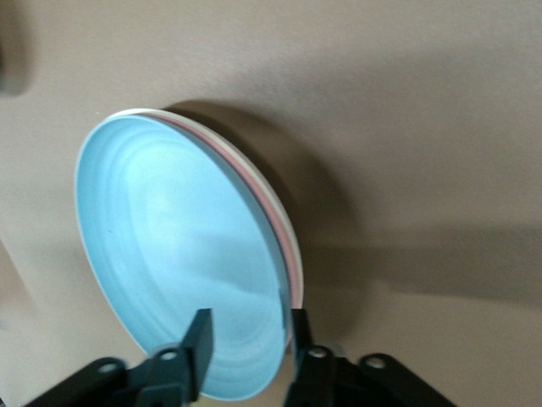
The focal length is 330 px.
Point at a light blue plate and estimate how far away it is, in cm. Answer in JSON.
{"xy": [179, 241], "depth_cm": 23.5}
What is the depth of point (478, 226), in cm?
16.0
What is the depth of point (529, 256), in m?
0.15
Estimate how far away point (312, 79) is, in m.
0.17
